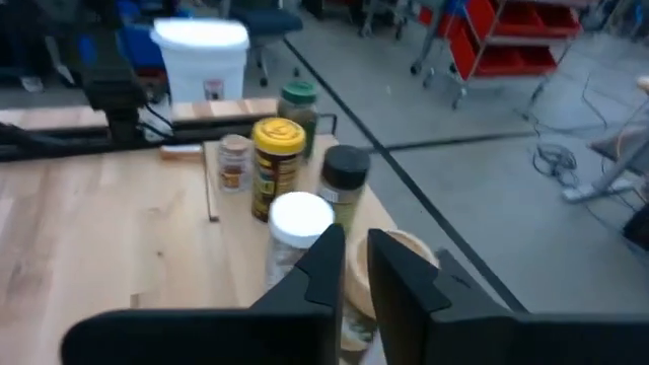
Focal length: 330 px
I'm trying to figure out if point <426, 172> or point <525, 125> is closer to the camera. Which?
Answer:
point <426, 172>
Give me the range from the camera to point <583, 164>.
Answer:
2.59 metres
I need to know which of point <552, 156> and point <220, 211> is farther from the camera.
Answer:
point <552, 156>
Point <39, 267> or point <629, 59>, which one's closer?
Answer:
point <39, 267>
